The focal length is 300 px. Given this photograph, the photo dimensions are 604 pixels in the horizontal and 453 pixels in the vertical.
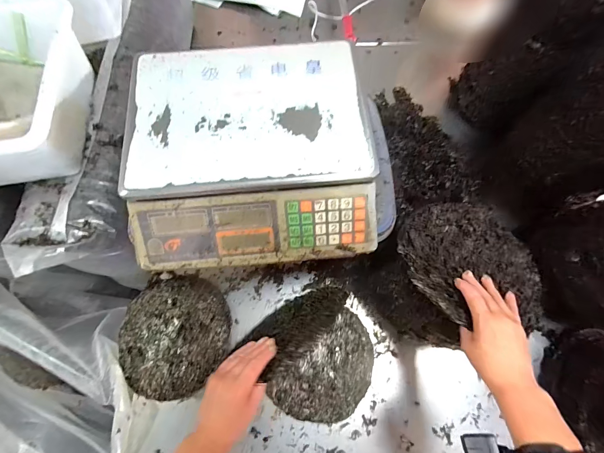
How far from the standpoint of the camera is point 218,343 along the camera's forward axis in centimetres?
53.8

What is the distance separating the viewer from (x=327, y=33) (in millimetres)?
863

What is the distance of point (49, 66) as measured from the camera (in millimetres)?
435

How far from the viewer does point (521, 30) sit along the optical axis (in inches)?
21.86

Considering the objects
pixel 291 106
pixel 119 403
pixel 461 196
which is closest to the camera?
pixel 291 106

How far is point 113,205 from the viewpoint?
0.492 meters

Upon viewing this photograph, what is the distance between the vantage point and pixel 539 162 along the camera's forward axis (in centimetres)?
54.4

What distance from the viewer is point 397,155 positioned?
641 mm

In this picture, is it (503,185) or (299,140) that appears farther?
(503,185)

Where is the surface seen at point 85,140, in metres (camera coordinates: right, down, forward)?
(-0.359, -0.143, 0.502)

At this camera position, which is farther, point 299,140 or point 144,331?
point 144,331

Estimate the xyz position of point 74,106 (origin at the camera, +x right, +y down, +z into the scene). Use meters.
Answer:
(-0.357, -0.189, 0.476)

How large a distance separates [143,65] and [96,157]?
178mm

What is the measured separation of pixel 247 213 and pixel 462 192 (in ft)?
1.590

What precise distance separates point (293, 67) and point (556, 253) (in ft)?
1.754

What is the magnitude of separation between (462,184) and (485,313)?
0.380m

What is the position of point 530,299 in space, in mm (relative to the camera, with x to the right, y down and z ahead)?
(318, 101, 420)

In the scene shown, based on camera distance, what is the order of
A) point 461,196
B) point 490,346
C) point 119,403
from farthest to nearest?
point 461,196 > point 119,403 > point 490,346

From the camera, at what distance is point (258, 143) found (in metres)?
0.394

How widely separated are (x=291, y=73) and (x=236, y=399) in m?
0.428

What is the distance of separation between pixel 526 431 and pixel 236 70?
1.781 ft

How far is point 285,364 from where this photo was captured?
353mm
